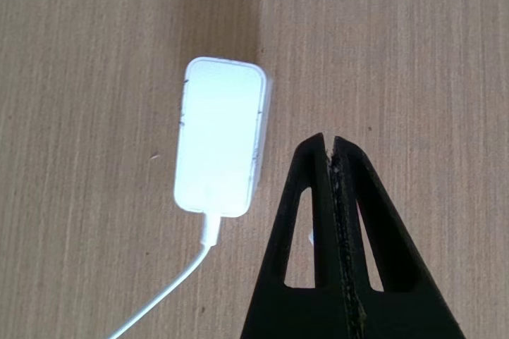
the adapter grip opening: 2.8 cm
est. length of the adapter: 5.3 cm
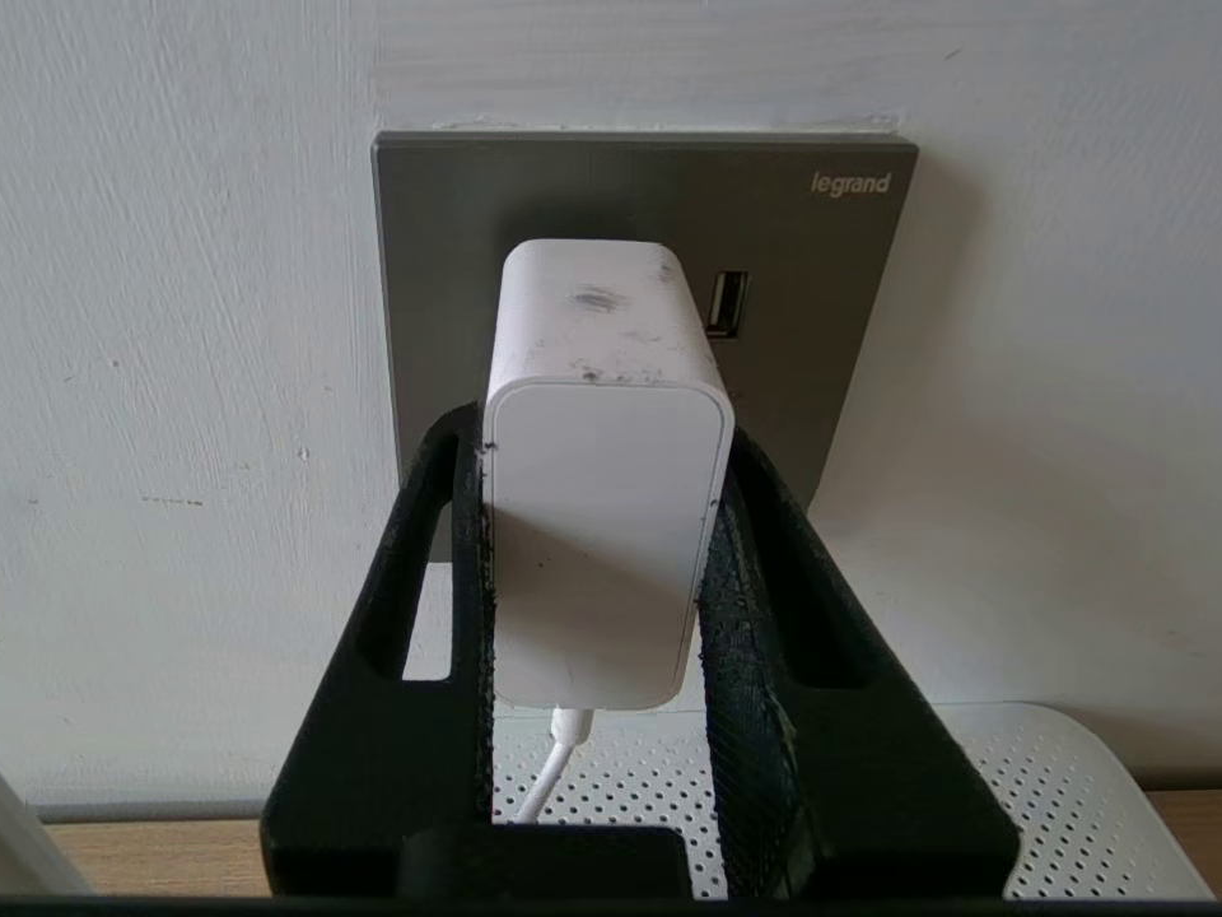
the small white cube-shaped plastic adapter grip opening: 2.9 cm
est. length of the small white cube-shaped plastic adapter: 7.0 cm
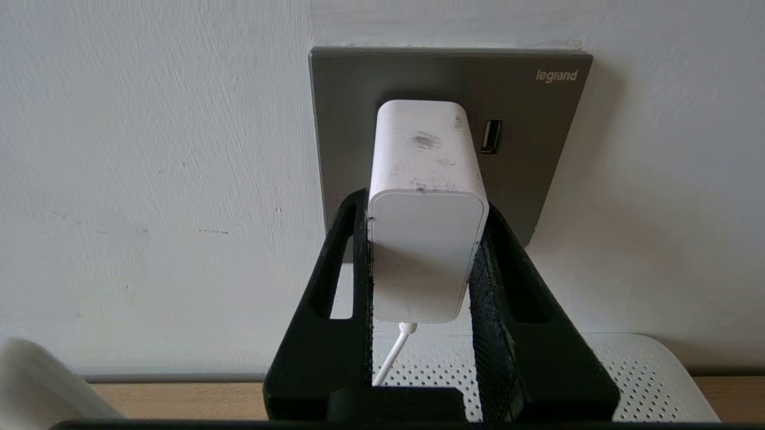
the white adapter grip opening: 2.9 cm
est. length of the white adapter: 6.9 cm
